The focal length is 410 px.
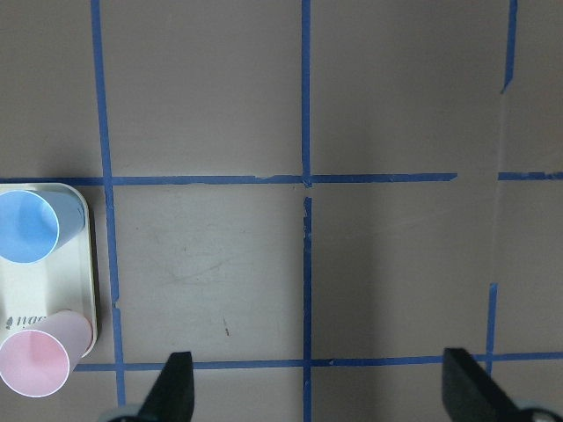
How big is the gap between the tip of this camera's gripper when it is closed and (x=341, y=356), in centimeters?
39.6

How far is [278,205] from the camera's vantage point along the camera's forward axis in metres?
0.499

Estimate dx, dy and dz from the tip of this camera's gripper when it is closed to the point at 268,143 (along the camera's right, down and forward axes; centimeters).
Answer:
(-3.1, -14.0, 32.7)

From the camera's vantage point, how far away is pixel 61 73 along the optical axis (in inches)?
18.44

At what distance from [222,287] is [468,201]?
324 millimetres

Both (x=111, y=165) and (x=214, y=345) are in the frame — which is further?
(x=214, y=345)

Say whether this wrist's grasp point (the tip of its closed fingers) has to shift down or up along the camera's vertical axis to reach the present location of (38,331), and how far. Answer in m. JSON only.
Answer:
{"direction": "down", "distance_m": 0.068}

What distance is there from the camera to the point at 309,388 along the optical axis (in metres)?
0.534

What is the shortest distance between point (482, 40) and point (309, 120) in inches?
8.81

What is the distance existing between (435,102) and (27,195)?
475 millimetres

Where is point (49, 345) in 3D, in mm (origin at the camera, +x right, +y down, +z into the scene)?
(-281, 160, 489)

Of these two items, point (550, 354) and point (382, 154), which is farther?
point (550, 354)

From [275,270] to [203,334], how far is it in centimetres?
12.4

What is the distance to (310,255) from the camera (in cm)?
50.9

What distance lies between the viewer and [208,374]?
527 millimetres

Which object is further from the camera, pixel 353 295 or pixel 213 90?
pixel 353 295

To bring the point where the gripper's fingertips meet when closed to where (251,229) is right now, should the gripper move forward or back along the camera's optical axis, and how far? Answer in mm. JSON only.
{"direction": "forward", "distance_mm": 342}

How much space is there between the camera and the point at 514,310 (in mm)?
528

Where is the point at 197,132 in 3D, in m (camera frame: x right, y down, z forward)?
(-0.102, -0.095, 0.483)

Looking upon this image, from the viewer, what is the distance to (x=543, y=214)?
1.678 ft

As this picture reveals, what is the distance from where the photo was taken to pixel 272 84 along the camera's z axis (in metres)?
0.478

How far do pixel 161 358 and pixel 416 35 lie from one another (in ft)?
1.653

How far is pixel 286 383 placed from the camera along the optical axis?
1.747 ft

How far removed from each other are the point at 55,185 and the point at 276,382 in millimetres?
365

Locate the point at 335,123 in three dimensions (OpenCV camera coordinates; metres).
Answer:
(0.062, -0.107, 0.487)
